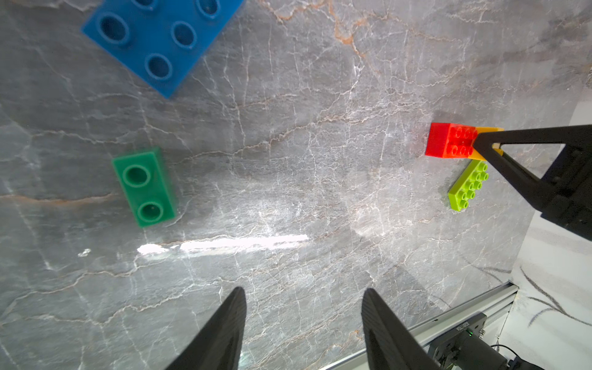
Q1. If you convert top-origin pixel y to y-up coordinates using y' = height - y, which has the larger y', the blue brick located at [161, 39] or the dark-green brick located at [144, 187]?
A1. the blue brick

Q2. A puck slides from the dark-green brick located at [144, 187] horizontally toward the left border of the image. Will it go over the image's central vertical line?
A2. no

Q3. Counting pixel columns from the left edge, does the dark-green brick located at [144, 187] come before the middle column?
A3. yes

